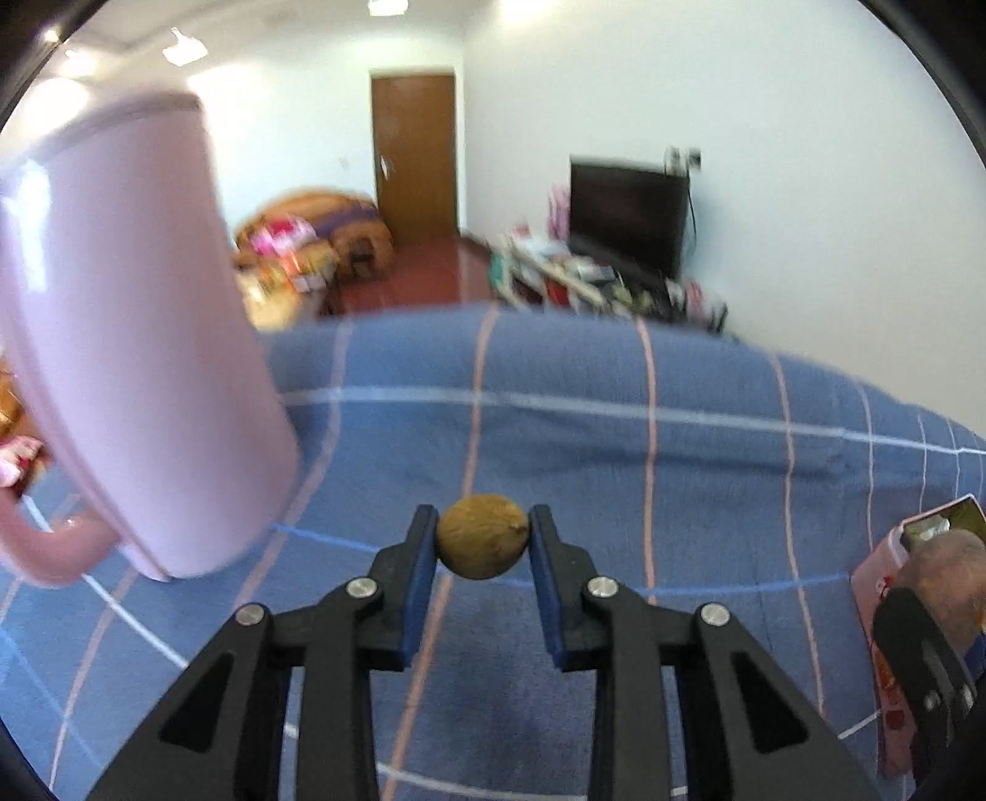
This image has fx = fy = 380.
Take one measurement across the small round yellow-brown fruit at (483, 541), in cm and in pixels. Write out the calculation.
Actual size ≈ 2.6 cm
Edges: (483, 493), (483, 580)
Size in pixels = 580 - 493 = 87 px
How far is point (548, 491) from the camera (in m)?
0.18
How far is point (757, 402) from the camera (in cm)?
17.4
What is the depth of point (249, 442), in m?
0.16
